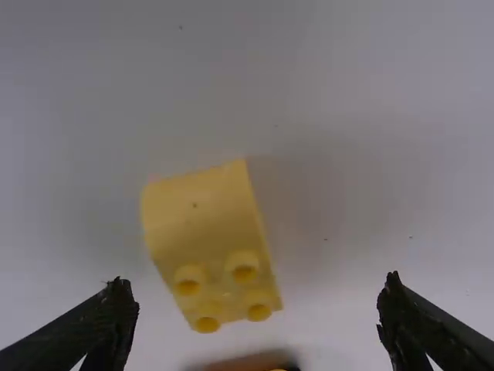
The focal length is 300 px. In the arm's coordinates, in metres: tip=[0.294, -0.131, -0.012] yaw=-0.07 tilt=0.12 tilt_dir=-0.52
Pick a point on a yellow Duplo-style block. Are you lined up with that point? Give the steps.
Yellow Duplo-style block: pixel (204, 224)
Spot straight below the gripper: (255, 297)
Offset right in the image ≈ -0.013 m
Offset up in the image ≈ 0.028 m
Image right, in the arm's axes = (cos(yaw), sin(yaw)) = (cos(-0.07), sin(-0.07)) = (0.998, -0.070)
Image up, in the arm's axes = (-sin(yaw), cos(yaw)) = (0.070, 0.998)
Move = offset right × image right + offset up × image up = -0.013 × (0.998, -0.070) + 0.028 × (0.070, 0.998) = (-0.011, 0.029) m
Target = tip + move = (0.294, -0.131) + (-0.011, 0.029) = (0.283, -0.102) m
Length of the move = √((-0.011)² + 0.029²) = 0.031 m
Lined up (within 0.02 m)? 0.031 ≥ 0.02, so no
